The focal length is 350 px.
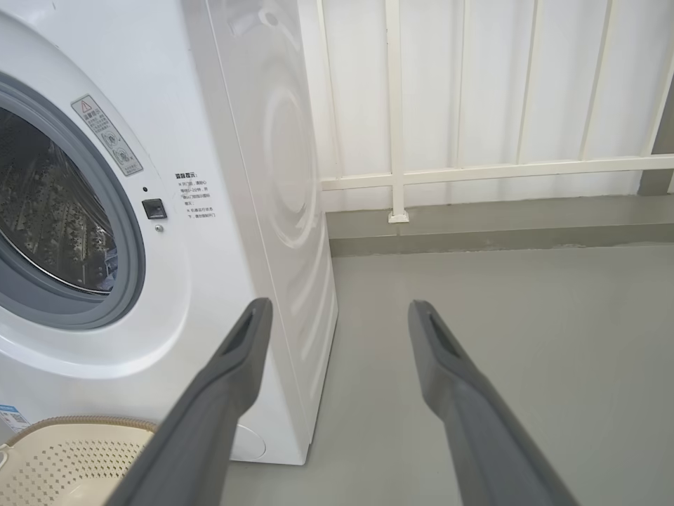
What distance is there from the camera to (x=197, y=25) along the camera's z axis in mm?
265

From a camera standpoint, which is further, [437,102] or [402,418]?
[437,102]

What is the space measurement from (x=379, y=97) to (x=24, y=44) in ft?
2.740

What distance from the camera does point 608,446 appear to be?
0.505 metres

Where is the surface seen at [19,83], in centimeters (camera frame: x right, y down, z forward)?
(-29.3, -15.7, 29.6)

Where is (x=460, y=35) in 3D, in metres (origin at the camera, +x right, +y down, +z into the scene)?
(0.331, -0.584, 0.912)

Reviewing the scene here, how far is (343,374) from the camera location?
69.2 centimetres

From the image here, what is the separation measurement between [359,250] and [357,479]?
2.201ft

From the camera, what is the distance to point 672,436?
19.79 inches

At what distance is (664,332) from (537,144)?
59.1cm

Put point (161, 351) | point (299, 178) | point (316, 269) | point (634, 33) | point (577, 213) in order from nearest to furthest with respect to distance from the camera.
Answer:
point (161, 351), point (299, 178), point (316, 269), point (634, 33), point (577, 213)

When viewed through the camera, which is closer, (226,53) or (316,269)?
(226,53)

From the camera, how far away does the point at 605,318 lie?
74.7 centimetres

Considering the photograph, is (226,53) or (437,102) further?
(437,102)

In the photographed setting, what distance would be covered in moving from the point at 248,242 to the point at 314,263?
25.8cm

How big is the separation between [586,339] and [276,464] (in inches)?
25.39

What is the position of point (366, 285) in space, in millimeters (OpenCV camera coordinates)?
(83, 92, 968)

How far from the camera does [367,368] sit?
2.294ft

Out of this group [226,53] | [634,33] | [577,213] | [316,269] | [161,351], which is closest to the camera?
[226,53]

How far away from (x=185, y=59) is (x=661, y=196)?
4.704 feet

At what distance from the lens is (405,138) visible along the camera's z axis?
1049 mm

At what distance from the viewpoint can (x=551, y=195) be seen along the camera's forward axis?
1152 millimetres

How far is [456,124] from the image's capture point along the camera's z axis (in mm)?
1017
